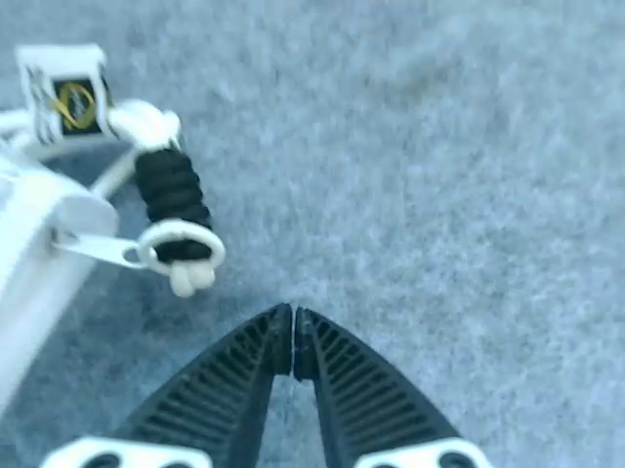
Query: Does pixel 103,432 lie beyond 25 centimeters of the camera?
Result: no
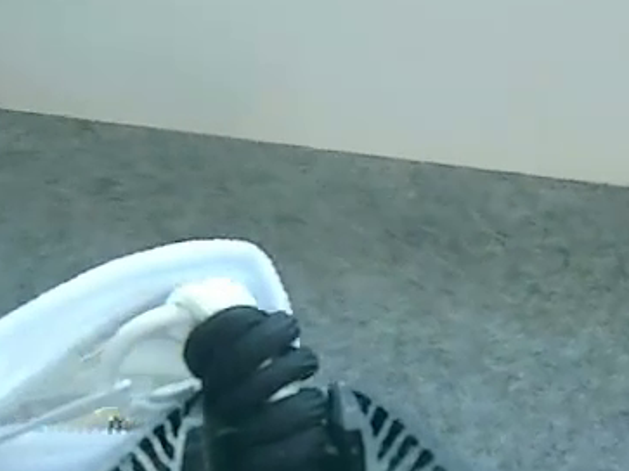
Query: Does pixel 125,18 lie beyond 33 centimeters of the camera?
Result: yes
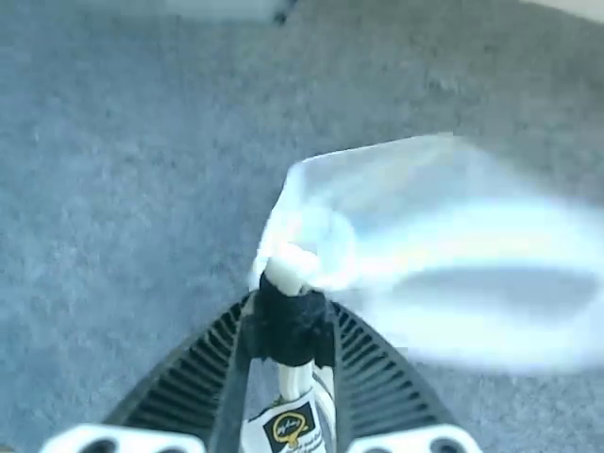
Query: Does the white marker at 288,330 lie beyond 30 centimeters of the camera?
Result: no
